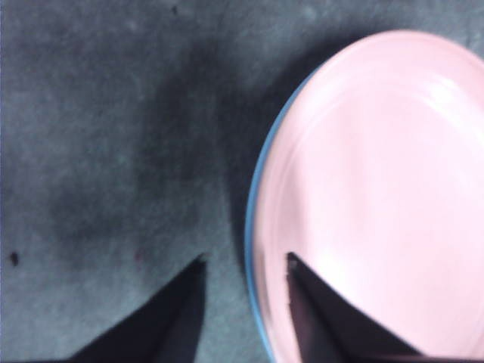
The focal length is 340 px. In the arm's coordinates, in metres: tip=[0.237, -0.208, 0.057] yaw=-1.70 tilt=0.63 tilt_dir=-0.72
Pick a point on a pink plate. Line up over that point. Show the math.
Pink plate: pixel (372, 183)
Spot straight below the gripper: (221, 258)
Offset right in the picture ≈ 0.082 m
Offset up in the picture ≈ 0.037 m
Picture right, in the arm's axes = (cos(yaw), sin(yaw)) = (cos(-1.70), sin(-1.70)) = (-0.129, -0.992)
Picture up, in the arm's axes = (-sin(yaw), cos(yaw)) = (0.992, -0.129)
Move = offset right * picture right + offset up * picture up = 0.082 * (-0.129, -0.992) + 0.037 * (0.992, -0.129) = (0.026, -0.086) m
Goal = tip + move = (0.237, -0.208) + (0.026, -0.086) = (0.263, -0.294) m
Distance to move = sqrt(0.026^2 + (-0.086)^2) = 0.090 m
Lined up before moving (within 0.02 m)? 0.090 >= 0.02, so no
